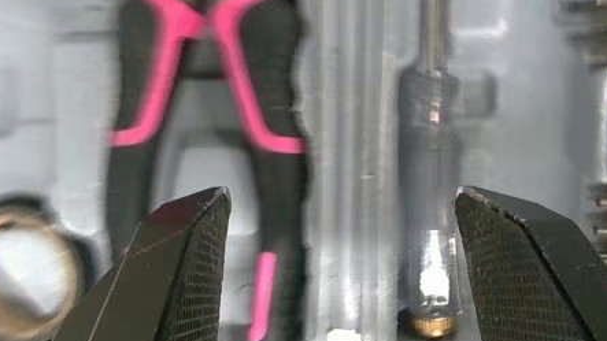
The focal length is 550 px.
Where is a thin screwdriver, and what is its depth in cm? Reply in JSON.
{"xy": [426, 89], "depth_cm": 14.8}
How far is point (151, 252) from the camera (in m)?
0.073
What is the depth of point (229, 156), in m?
0.154
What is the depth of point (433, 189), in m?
0.152
